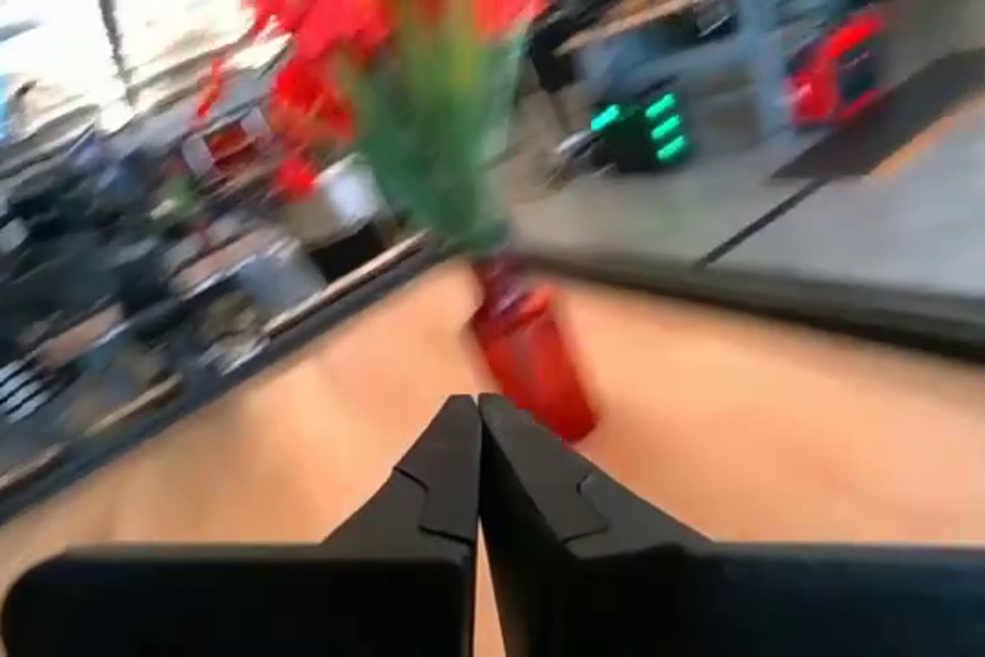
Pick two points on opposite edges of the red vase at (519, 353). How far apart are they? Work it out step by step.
True size ≈ 5.2 cm
Endpoints: (485, 366), (566, 337)
Size in the image = √((566 - 485)² + (366 - 337)²) = 86 px
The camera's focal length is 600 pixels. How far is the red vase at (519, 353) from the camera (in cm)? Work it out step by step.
Distance from the camera = focal length · true size / size in the image = 600 · 5.2 / 86 = 36.3 cm
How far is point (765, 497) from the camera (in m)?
0.272
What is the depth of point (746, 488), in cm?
28.1
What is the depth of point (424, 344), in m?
0.610
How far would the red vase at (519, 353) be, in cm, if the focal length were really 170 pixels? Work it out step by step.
Distance from the camera = focal length · true size / size in the image = 170 · 5.2 / 86 = 10.3 cm
